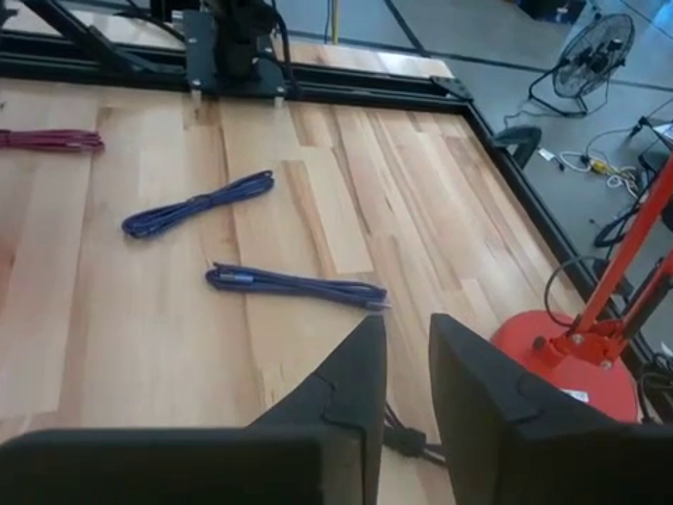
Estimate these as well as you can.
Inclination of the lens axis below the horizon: 48 degrees
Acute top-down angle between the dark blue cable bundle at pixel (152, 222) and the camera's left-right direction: 42 degrees
